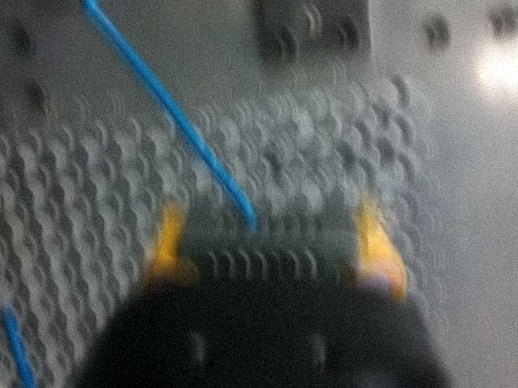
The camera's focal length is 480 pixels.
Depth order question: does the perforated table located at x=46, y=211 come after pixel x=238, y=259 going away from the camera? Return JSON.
{"estimate": true}
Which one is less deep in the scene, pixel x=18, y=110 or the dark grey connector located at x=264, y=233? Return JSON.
{"estimate": "dark grey connector located at x=264, y=233"}
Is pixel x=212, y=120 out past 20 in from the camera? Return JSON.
{"estimate": false}
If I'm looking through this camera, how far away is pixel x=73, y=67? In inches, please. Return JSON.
{"estimate_in": 10.5}
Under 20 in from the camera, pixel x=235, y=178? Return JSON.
{"estimate": true}
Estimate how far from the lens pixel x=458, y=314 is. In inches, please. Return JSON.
{"estimate_in": 10.7}
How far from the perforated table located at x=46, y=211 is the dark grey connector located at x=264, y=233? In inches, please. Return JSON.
{"estimate_in": 8.6}
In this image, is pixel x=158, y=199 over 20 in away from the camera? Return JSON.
{"estimate": false}
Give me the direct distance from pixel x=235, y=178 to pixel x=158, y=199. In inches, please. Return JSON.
{"estimate_in": 1.9}
